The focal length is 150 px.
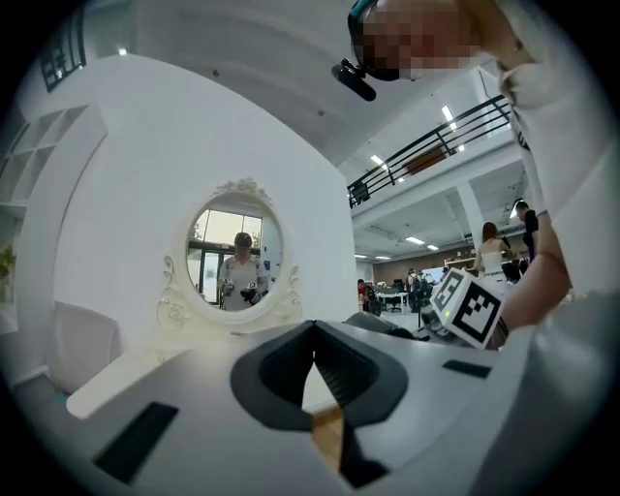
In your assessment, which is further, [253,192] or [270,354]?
[253,192]

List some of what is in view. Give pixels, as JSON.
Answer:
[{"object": "oval mirror", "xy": [236, 257]}]

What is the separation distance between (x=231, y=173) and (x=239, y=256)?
0.39m

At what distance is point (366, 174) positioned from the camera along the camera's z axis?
8.452ft

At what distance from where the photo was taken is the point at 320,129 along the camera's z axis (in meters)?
2.79

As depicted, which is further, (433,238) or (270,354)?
(433,238)

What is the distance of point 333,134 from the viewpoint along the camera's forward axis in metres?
2.83

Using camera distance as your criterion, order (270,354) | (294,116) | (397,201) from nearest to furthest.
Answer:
(270,354)
(397,201)
(294,116)

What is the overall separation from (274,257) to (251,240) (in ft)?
0.43

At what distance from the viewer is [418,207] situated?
2.02m

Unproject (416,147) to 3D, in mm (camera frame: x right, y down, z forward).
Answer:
(1814, -1726, 1918)

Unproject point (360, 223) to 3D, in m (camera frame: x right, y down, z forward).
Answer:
(0.976, -0.471, 2.772)

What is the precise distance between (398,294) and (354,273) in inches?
153.91

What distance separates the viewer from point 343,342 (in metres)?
0.07

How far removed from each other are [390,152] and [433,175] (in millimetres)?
2059

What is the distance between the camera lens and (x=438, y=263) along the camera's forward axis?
3.78 metres

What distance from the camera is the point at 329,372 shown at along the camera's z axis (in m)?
0.08

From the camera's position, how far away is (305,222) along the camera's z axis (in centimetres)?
78.8
